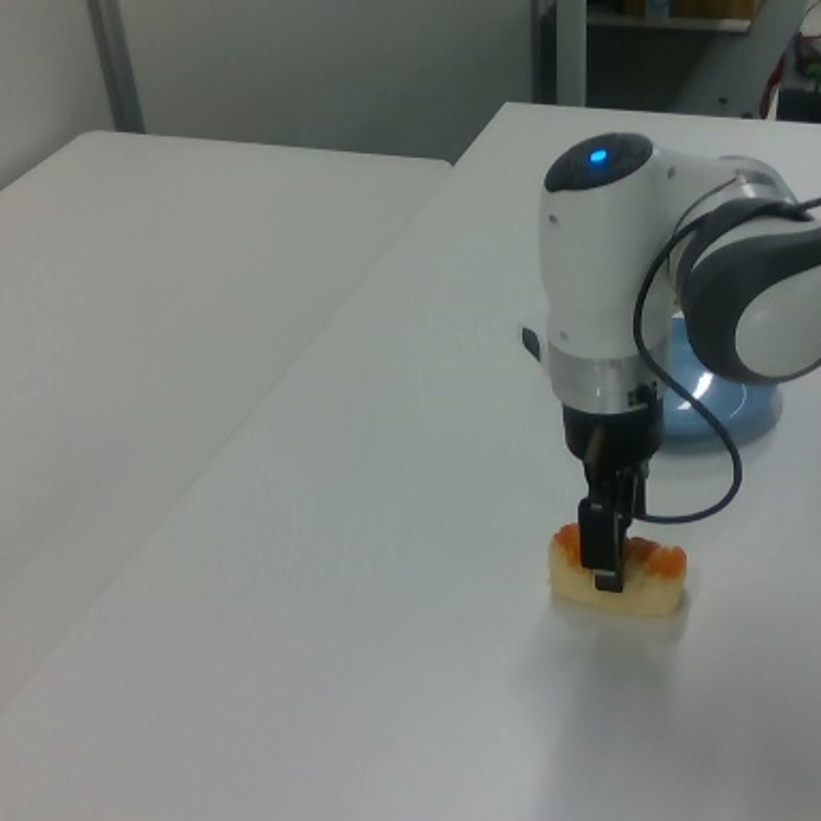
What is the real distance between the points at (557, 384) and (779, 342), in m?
0.188
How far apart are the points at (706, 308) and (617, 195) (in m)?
0.092
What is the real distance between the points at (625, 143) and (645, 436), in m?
0.214
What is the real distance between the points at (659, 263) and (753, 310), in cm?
10.1
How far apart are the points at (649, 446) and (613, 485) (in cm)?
3.9
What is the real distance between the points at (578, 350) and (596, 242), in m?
0.086
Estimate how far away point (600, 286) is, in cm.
84.3
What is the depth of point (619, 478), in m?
0.954
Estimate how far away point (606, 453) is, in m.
0.937
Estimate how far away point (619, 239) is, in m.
0.824
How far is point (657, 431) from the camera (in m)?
0.942
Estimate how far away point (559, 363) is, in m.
0.903
